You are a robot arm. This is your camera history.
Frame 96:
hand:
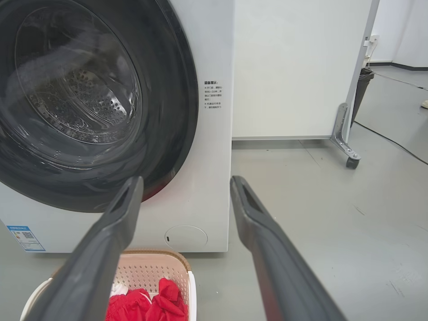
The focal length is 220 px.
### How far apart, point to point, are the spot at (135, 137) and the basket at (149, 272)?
about 0.302 meters

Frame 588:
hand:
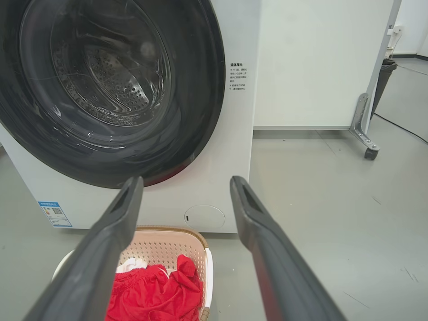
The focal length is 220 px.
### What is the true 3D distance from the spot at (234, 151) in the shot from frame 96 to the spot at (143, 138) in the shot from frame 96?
about 0.800 meters

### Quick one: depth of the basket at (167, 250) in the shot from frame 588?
about 0.515 meters

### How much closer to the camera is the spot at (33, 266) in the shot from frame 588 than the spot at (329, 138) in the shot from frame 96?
0.532 meters

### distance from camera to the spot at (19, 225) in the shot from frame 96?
about 0.525 meters

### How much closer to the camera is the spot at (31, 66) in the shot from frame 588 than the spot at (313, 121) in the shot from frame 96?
0.644 meters

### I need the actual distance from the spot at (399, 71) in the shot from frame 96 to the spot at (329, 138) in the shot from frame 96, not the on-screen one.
about 2.371 meters

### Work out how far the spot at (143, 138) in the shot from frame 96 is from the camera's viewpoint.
about 0.414 meters

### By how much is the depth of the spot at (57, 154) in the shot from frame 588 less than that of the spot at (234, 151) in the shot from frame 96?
0.708 meters

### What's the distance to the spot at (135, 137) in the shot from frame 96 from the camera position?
about 0.420 meters

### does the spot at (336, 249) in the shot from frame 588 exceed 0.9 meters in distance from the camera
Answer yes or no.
no

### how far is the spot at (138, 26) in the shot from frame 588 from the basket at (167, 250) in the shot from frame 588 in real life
about 0.463 meters

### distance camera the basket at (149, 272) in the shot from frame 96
about 0.473 meters

